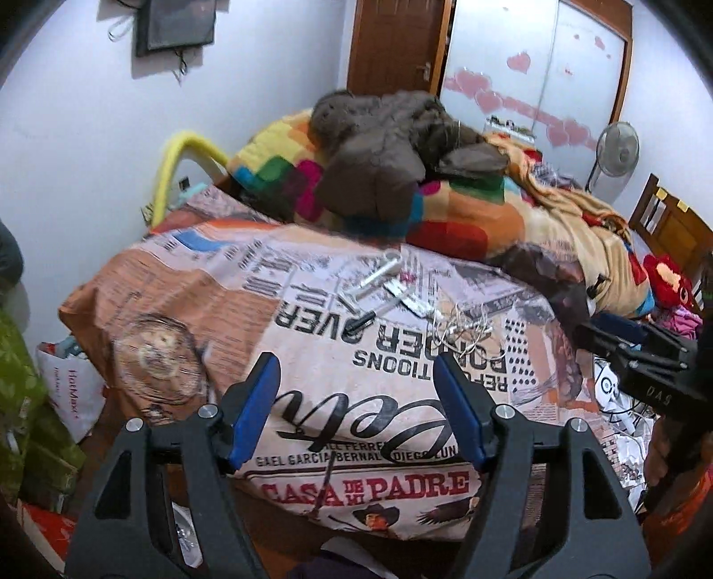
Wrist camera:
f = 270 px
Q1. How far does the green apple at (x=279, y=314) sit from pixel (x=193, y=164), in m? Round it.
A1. Not in frame

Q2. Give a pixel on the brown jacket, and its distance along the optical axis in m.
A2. (x=383, y=147), 0.44m

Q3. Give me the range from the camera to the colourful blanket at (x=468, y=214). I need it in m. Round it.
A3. 0.53m

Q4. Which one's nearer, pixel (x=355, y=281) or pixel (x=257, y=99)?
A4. Pixel (x=355, y=281)

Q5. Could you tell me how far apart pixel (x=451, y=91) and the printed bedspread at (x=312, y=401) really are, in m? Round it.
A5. 2.16m

